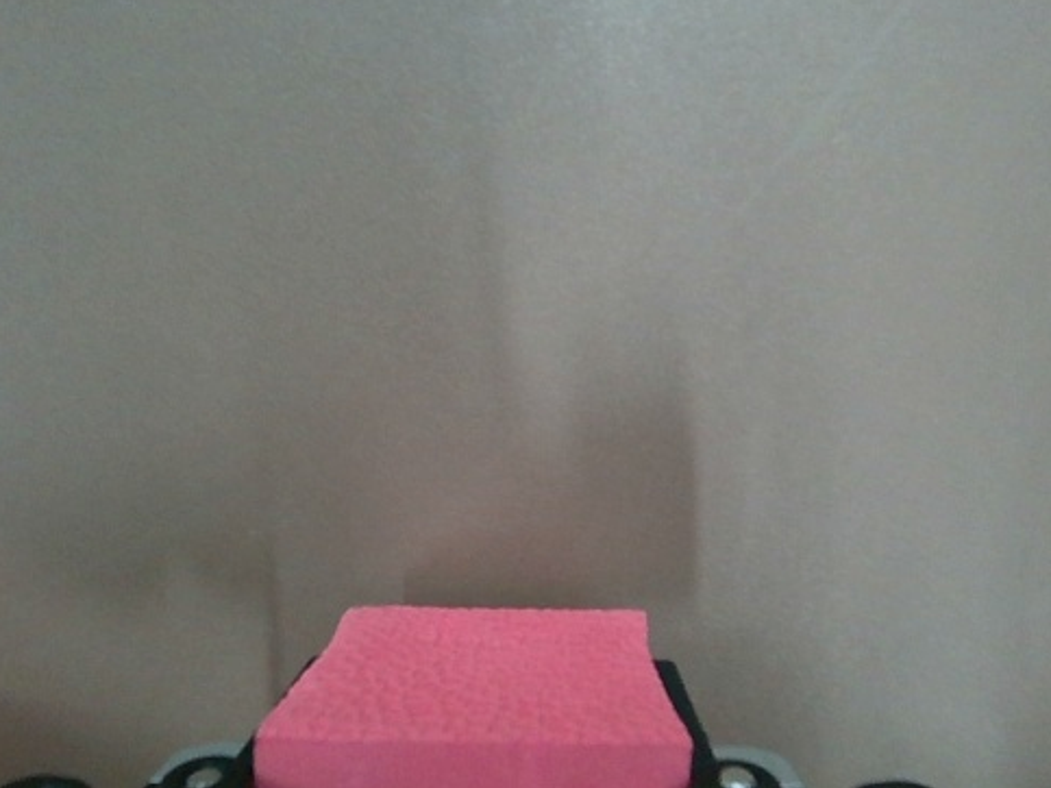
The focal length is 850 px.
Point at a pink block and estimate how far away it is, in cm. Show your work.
Location: (473, 767)
Opposite edges: (255, 769), (688, 769)
Size in pixels = 688 - 255 = 433 px
Real size: about 5.9 cm
Depth = focal length * real size / size in pixels = 850 * 5.9 / 433 = 11.6 cm
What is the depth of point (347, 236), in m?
0.17
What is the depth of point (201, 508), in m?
0.17
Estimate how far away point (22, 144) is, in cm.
16.2
